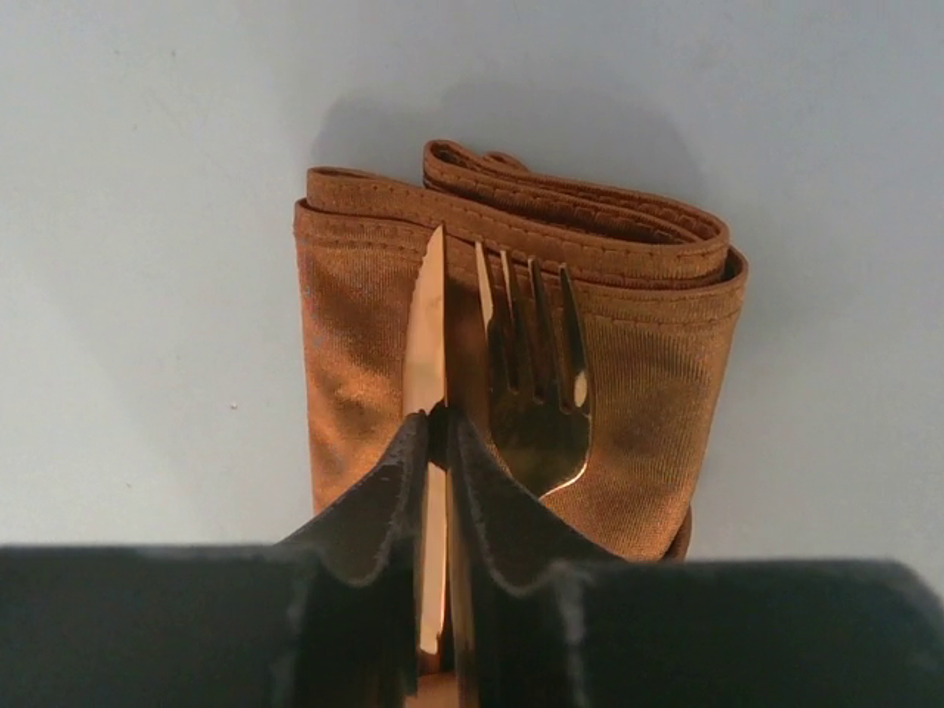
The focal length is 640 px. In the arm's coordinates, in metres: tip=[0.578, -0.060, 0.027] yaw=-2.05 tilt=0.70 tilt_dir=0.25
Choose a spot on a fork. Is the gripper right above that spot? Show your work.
Fork: at (537, 379)
Where the gripper would land: (458, 409)
Gap right in the image ≈ 0.028 m
Gap up in the image ≈ 0.022 m
Image right, in the arm's axes = (cos(yaw), sin(yaw)) = (cos(-2.05), sin(-2.05)) = (-0.461, -0.887)
Image up, in the arm's axes = (-sin(yaw), cos(yaw)) = (0.887, -0.461)
Move = gap right * image right + gap up * image up = 0.028 * (-0.461, -0.887) + 0.022 * (0.887, -0.461) = (0.007, -0.035) m
Goal = tip + move = (0.578, -0.060) + (0.007, -0.035) = (0.585, -0.095) m
Distance to move = sqrt(0.007^2 + (-0.035)^2) = 0.036 m
Lined up (within 0.02 m)? 0.036 >= 0.02, so no
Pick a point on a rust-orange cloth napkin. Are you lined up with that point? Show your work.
Rust-orange cloth napkin: at (658, 272)
Where the gripper would land: (458, 409)
Gap right in the image ≈ 0.047 m
Gap up in the image ≈ 0.046 m
Image right, in the arm's axes = (cos(yaw), sin(yaw)) = (cos(-2.05), sin(-2.05)) = (-0.461, -0.887)
Image up, in the arm's axes = (-sin(yaw), cos(yaw)) = (0.887, -0.461)
Move = gap right * image right + gap up * image up = 0.047 * (-0.461, -0.887) + 0.046 * (0.887, -0.461) = (0.019, -0.063) m
Goal = tip + move = (0.578, -0.060) + (0.019, -0.063) = (0.597, -0.123) m
Distance to move = sqrt(0.019^2 + (-0.063)^2) = 0.066 m
Lined up (within 0.02 m)? 0.066 >= 0.02, so no
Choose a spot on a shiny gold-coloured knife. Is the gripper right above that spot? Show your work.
Shiny gold-coloured knife: at (424, 335)
Where the gripper would land: (458, 409)
Gap right in the image ≈ 0.001 m
Gap up in the image ≈ 0.025 m
Image right, in the arm's axes = (cos(yaw), sin(yaw)) = (cos(-2.05), sin(-2.05)) = (-0.461, -0.887)
Image up, in the arm's axes = (-sin(yaw), cos(yaw)) = (0.887, -0.461)
Move = gap right * image right + gap up * image up = 0.001 * (-0.461, -0.887) + 0.025 * (0.887, -0.461) = (0.022, -0.012) m
Goal = tip + move = (0.578, -0.060) + (0.022, -0.012) = (0.600, -0.072) m
Distance to move = sqrt(0.022^2 + (-0.012)^2) = 0.025 m
Lined up (within 0.02 m)? 0.025 >= 0.02, so no
